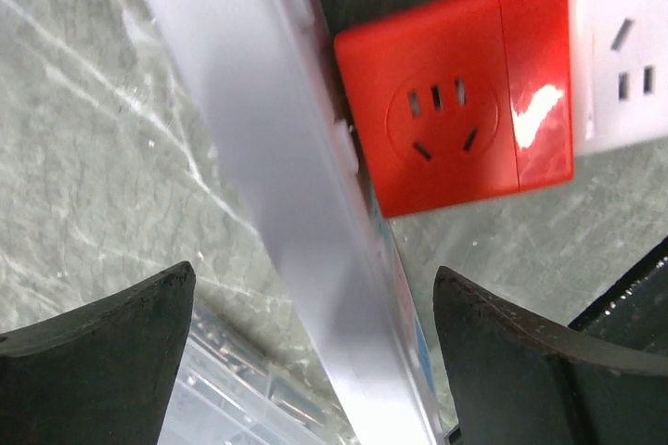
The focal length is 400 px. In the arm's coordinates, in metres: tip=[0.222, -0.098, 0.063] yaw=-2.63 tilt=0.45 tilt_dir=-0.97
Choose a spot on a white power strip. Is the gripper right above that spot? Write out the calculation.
White power strip: at (250, 45)
Where the gripper would land: (313, 271)
Gap right in the picture ≈ -0.012 m
Gap up in the picture ≈ 0.078 m
Picture right, in the arm's axes = (cos(yaw), sin(yaw)) = (cos(-2.63), sin(-2.63)) = (-0.872, -0.490)
Picture up, in the arm's axes = (-sin(yaw), cos(yaw)) = (0.490, -0.872)
Move = gap right * picture right + gap up * picture up = -0.012 * (-0.872, -0.490) + 0.078 * (0.490, -0.872) = (0.049, -0.062) m
New position = tip + move = (0.222, -0.098) + (0.049, -0.062) = (0.271, -0.160) m
Length of the move = sqrt(0.049^2 + (-0.062)^2) = 0.079 m
Lined up (within 0.02 m)? 0.079 >= 0.02, so no
